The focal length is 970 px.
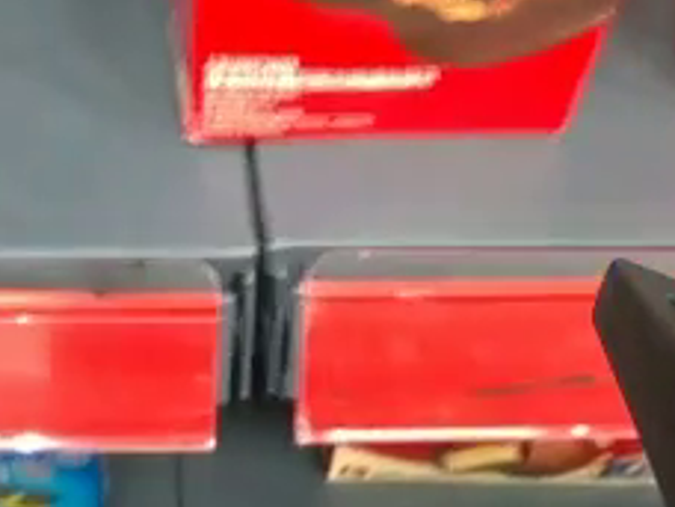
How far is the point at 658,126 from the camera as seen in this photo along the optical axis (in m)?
0.261

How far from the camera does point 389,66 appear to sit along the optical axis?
8.93 inches

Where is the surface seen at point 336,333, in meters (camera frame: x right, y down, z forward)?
(-0.001, 0.018, 0.214)

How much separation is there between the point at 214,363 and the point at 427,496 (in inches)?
17.45

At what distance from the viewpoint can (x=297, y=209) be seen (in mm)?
223

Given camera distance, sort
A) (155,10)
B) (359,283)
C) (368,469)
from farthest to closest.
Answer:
1. (368,469)
2. (155,10)
3. (359,283)

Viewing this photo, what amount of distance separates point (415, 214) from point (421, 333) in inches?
1.09

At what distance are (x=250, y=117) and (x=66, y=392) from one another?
77 millimetres

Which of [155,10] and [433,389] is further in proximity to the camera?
[155,10]

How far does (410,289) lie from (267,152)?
0.049 m

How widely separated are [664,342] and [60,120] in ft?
0.542

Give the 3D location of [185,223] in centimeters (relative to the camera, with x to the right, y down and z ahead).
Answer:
(-3.5, -0.6, 21.7)

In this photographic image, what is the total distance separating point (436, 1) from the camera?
0.217 metres

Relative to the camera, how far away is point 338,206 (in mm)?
226

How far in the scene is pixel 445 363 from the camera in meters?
0.222

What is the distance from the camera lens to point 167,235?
21.4 cm

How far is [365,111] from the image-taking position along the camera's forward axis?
235 millimetres

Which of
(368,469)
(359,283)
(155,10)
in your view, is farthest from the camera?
(368,469)

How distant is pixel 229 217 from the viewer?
220 mm

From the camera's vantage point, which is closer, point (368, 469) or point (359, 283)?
point (359, 283)

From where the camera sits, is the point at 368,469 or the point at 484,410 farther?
the point at 368,469

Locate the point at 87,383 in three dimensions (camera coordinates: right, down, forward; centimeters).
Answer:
(-5.6, 2.9, 20.9)

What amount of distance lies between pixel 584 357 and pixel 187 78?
109 mm
